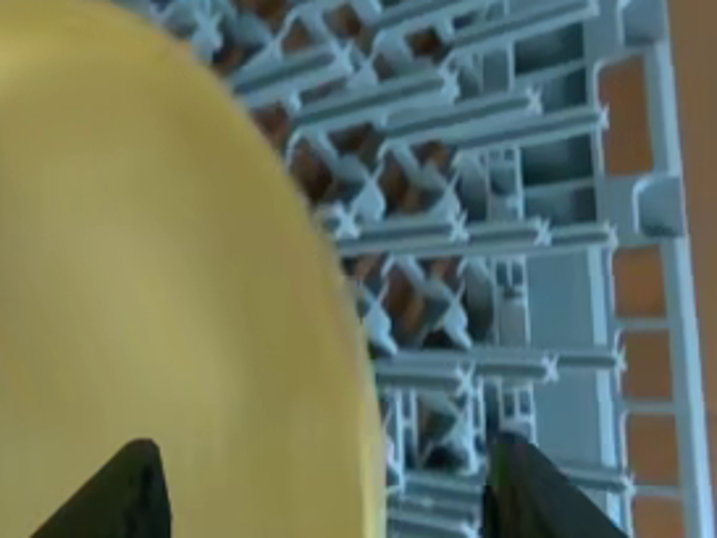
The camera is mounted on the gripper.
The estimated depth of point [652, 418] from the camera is 41 centimetres.
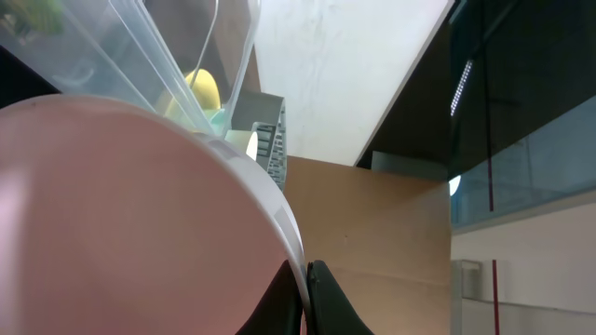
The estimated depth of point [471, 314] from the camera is 218 centimetres.
